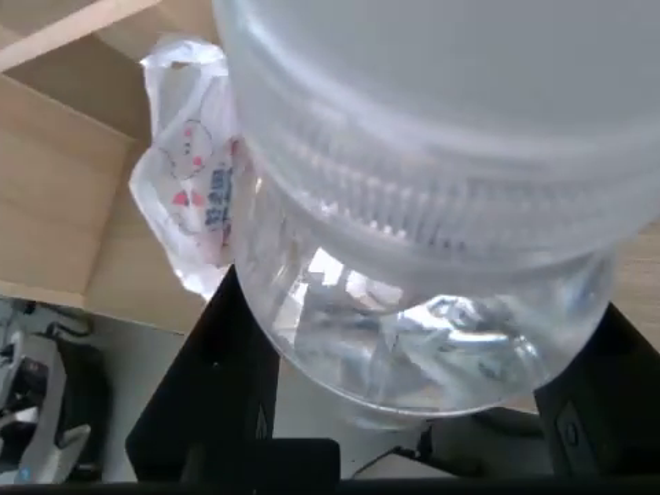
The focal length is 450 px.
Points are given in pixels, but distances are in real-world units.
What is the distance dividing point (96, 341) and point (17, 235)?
1351mm

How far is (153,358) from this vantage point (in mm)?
1719

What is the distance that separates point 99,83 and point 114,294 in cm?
37.9

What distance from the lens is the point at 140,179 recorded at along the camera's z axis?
0.641 meters

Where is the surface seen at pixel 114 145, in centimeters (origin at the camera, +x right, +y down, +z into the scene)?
(-40.2, -19.3, 86.6)

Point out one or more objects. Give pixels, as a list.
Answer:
- water bottle (465,219)

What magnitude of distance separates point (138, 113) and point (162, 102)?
293 millimetres

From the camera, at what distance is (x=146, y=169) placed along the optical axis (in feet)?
2.128

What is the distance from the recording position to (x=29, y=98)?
751 millimetres

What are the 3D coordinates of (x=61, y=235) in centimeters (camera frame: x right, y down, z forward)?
(-46.8, -2.0, 80.9)

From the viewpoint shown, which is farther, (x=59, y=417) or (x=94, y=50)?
(x=59, y=417)

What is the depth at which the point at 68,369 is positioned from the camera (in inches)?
72.72

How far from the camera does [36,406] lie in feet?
5.590

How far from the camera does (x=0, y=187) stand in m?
0.732

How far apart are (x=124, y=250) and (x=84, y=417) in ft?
4.526

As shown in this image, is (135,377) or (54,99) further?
(135,377)

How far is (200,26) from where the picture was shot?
0.734 metres

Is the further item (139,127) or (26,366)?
(26,366)
